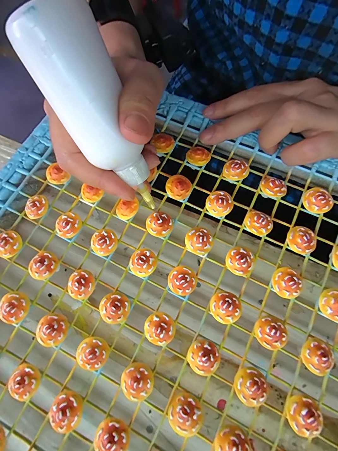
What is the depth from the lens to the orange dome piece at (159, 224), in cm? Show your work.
Edge pixels: (145, 224), (173, 224)
Actual span across the view: about 2.1 cm
Span in pixels = 173 - 145 = 28 px
Focal length: about 230 px
Distance = focal length * actual span / span in pixels = 230 * 2.1 / 28 = 17.2 cm
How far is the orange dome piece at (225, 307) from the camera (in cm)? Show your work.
Edge pixels: (225, 291), (225, 324)
Actual span across the view: about 2.2 cm
Span in pixels = 324 - 291 = 33 px
Distance = focal length * actual span / span in pixels = 230 * 2.2 / 33 = 15.3 cm
